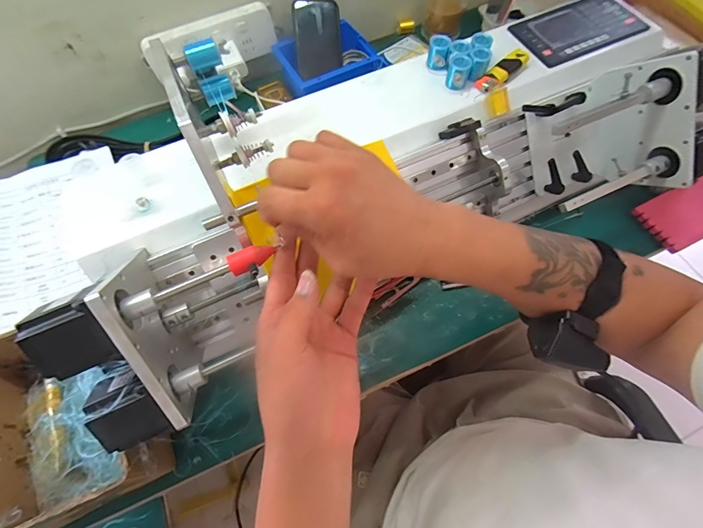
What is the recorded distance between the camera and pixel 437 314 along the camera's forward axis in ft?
1.54

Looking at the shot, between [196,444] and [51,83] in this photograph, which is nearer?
[196,444]

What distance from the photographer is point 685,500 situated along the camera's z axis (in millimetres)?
209

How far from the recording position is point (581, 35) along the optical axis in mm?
441

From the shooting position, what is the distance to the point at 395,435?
0.54 meters

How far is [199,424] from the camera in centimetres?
41.4

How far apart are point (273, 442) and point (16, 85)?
0.65 m

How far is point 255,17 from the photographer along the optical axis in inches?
22.05

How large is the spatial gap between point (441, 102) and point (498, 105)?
0.227 ft

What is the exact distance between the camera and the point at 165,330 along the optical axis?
34.8 cm

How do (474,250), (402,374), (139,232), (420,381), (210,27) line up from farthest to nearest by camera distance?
(420,381)
(210,27)
(402,374)
(139,232)
(474,250)

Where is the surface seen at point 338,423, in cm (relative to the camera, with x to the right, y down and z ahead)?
(-1.0, 11.9, 26.7)

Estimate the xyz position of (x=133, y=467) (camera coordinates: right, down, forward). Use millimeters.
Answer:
(-199, 185, 326)

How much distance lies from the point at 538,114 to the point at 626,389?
1.321ft

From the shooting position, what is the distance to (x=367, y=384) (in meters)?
0.42

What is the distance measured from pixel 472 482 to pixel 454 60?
1.545ft

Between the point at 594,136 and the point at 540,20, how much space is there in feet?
0.59

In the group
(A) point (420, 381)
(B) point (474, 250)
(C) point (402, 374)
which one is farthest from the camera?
(A) point (420, 381)

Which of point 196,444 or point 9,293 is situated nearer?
point 196,444

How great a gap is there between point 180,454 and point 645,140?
2.058 feet

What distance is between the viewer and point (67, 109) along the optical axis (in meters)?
0.59

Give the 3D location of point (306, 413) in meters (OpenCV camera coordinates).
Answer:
(-0.032, 0.104, 0.252)

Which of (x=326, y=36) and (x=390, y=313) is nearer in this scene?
(x=390, y=313)
